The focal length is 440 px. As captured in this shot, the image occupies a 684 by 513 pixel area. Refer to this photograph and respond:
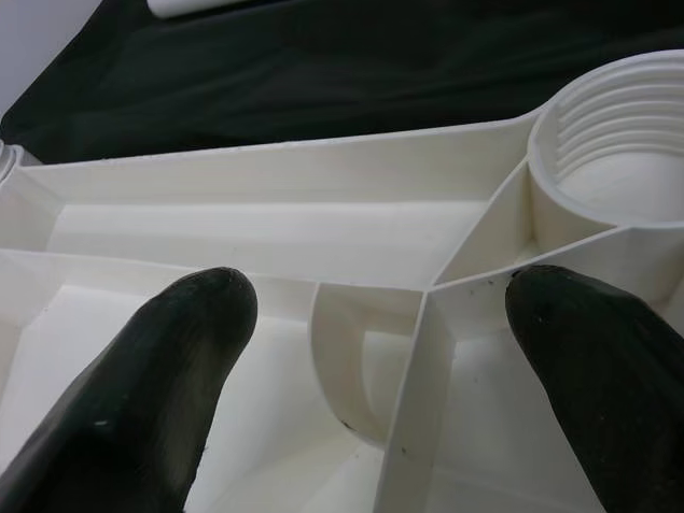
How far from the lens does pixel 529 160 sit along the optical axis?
0.105 metres

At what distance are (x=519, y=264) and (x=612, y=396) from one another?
3.4 cm

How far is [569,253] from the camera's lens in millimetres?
82

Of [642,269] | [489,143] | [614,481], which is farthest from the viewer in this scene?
[489,143]

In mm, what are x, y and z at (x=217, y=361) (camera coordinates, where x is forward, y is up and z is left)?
(69, -17, 20)

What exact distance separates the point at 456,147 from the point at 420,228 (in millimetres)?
28

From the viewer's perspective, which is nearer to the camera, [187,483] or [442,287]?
[187,483]

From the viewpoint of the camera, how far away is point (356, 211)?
0.159 m

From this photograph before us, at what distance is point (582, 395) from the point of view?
72mm

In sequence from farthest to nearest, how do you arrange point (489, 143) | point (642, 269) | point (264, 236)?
point (264, 236) → point (489, 143) → point (642, 269)

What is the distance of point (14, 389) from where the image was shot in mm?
185

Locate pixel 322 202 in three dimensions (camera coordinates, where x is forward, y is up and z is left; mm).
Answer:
(167, 21, 7)

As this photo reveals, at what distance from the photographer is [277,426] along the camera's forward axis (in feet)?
0.382

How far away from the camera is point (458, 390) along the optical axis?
0.368ft

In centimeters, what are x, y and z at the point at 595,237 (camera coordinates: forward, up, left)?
(8.6, 0.4, -5.0)

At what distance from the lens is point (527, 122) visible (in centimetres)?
10.8

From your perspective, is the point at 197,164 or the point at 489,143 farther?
the point at 197,164

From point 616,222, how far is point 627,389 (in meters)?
0.044

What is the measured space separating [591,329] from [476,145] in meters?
0.068

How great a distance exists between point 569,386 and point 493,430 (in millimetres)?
33

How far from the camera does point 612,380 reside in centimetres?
6.6

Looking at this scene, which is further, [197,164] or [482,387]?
[197,164]
